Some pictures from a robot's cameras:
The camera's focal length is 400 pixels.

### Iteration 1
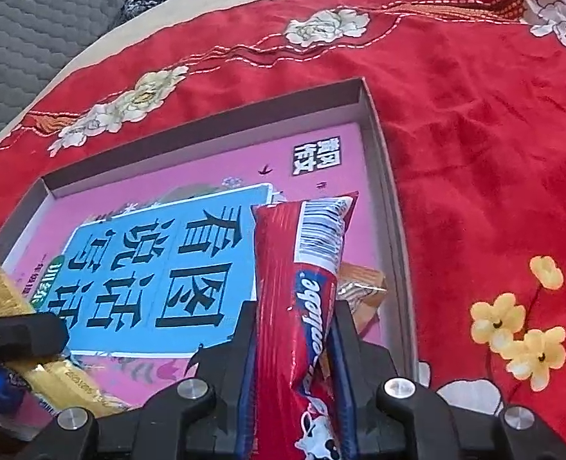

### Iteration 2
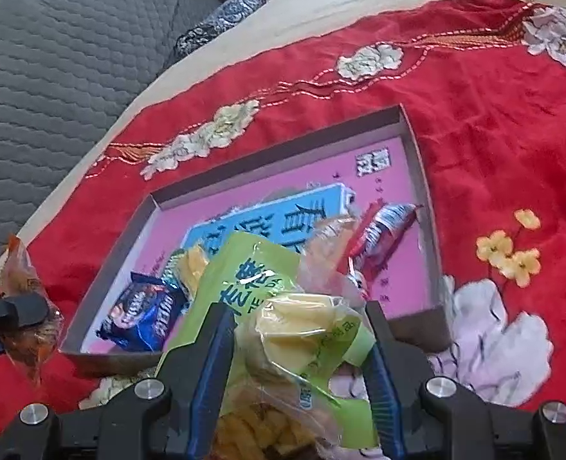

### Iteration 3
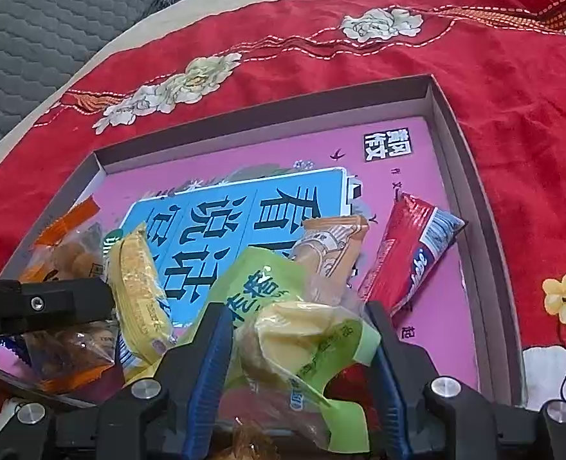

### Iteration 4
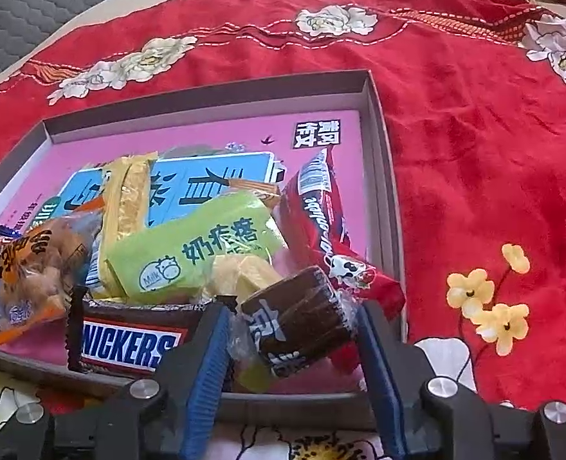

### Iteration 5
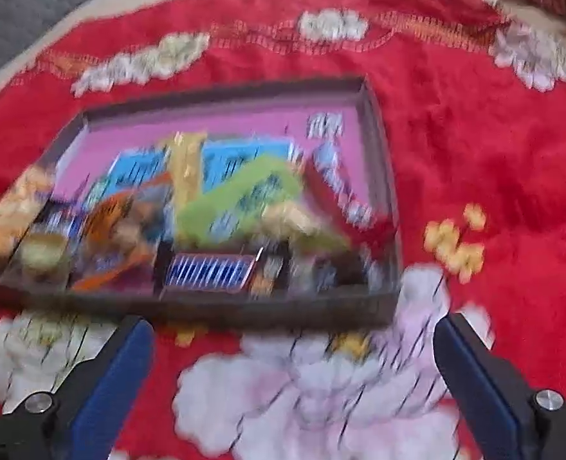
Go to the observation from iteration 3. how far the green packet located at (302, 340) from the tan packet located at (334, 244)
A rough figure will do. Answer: 66 mm
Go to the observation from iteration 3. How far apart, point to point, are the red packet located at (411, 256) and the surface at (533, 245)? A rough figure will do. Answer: 66 mm
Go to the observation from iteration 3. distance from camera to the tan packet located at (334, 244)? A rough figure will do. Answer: 174 mm
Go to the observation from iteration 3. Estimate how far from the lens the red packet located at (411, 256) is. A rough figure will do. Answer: 149 mm
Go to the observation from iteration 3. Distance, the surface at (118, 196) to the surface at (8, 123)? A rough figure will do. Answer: 596 mm
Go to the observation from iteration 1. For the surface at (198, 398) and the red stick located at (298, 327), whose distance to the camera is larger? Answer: the red stick located at (298, 327)
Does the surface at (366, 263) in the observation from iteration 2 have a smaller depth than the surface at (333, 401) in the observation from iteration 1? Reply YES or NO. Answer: NO
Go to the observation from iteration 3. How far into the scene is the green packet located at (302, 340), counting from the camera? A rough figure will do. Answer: 117 mm
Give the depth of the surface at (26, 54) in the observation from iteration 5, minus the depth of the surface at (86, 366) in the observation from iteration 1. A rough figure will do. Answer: 500 mm
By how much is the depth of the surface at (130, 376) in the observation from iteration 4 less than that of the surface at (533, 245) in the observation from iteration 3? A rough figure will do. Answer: 22 mm
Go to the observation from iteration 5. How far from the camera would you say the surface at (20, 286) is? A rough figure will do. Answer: 216 mm
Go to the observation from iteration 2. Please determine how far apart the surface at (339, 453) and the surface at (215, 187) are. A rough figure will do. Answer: 312 mm
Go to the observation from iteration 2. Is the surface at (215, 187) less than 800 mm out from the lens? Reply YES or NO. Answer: YES
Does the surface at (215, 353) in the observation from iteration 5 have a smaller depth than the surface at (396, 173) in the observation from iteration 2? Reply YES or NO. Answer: YES
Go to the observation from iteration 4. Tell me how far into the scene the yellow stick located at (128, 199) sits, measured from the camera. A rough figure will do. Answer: 197 mm
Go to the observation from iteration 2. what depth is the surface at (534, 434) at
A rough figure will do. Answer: 64 mm
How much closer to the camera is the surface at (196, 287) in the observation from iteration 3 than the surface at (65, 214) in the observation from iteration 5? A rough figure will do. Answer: 60 mm
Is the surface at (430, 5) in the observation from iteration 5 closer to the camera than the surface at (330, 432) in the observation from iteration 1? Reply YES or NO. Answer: NO
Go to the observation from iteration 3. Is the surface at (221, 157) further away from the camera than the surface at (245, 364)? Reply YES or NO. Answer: YES
